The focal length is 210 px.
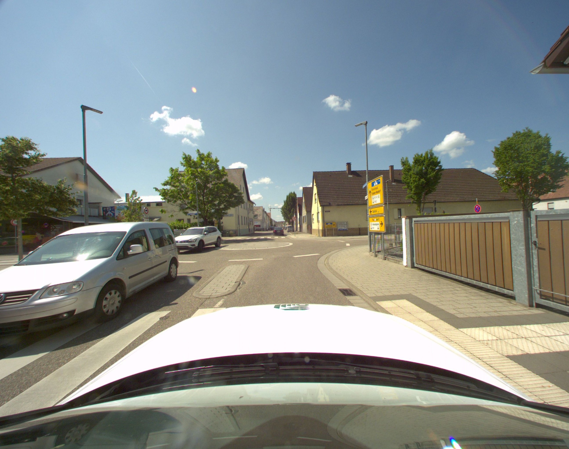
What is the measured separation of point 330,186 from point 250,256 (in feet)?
66.1

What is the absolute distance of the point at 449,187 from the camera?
2847 centimetres

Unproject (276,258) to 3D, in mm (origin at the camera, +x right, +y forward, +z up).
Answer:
(-575, 9873, -1606)

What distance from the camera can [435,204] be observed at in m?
24.1

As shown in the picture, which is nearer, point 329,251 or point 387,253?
point 387,253

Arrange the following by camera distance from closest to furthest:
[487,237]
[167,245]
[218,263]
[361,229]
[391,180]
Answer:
[487,237]
[167,245]
[218,263]
[361,229]
[391,180]

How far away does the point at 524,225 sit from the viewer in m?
3.68

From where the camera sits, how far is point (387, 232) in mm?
8450

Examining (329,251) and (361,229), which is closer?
(329,251)

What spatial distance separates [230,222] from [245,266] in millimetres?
32377

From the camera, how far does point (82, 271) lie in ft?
11.7

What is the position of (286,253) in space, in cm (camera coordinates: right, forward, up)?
(-12, 1164, -161)

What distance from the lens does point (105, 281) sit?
11.6 ft

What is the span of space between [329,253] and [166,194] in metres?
19.9

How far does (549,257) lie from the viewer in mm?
3353

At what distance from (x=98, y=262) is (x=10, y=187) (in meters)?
7.57

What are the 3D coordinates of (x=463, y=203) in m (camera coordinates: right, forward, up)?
(22.31, 27.19, 2.46)

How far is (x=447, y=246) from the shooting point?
542 centimetres

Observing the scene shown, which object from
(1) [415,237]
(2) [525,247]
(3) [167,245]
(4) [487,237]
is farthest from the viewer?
(1) [415,237]

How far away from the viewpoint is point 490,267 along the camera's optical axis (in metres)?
4.31

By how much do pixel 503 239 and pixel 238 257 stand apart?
30.6 ft

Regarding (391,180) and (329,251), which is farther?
(391,180)

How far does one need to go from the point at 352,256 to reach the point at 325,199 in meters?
17.9
